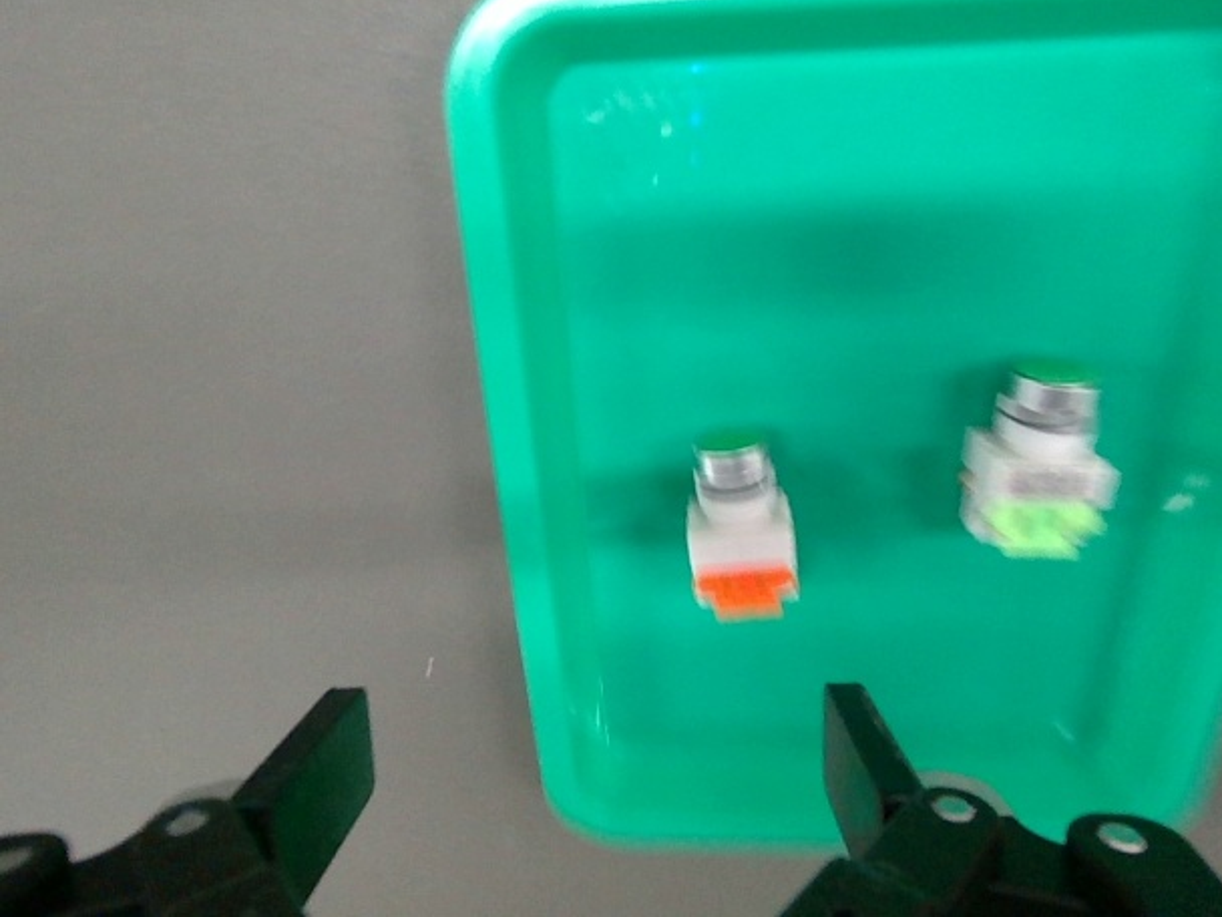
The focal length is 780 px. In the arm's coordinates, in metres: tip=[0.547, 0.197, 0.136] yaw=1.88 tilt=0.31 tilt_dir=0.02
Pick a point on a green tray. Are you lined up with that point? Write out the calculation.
Green tray: at (788, 194)
Going straight down, the gripper lands at: (654, 467)
Offset right in the image ≈ 0.045 m
Offset up in the image ≈ 0.098 m
Image right, in the arm's axes = (cos(yaw), sin(yaw)) = (cos(1.88), sin(1.88)) = (-0.304, 0.953)
Image up, in the arm's axes = (-sin(yaw), cos(yaw)) = (-0.953, -0.304)
Move = offset right * image right + offset up * image up = 0.045 * (-0.304, 0.953) + 0.098 * (-0.953, -0.304) = (-0.107, 0.013) m
Goal = tip + move = (0.547, 0.197) + (-0.107, 0.013) = (0.440, 0.210) m
Length of the move = sqrt((-0.107)^2 + 0.013^2) = 0.108 m
Lined up (within 0.02 m)? 0.108 >= 0.02, so no
